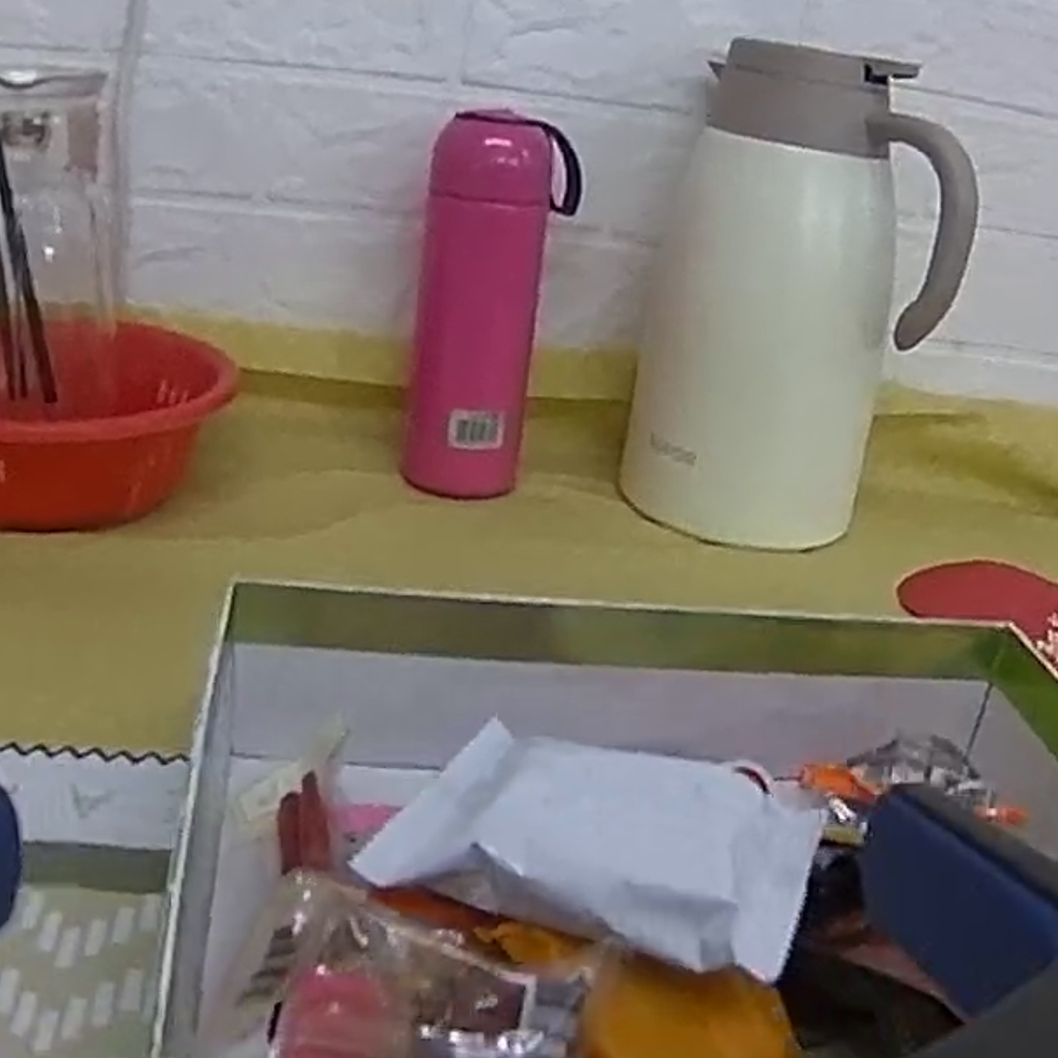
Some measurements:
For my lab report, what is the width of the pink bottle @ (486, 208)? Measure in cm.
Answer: 6.2 cm
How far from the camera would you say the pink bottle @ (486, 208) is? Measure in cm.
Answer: 64.8 cm
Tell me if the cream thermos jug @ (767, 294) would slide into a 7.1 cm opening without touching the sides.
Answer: no
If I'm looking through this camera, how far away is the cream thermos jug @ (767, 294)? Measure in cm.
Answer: 63.7 cm
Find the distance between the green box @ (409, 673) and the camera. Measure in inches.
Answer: 16.8 in
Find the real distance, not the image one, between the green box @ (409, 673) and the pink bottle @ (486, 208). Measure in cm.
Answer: 29.9 cm
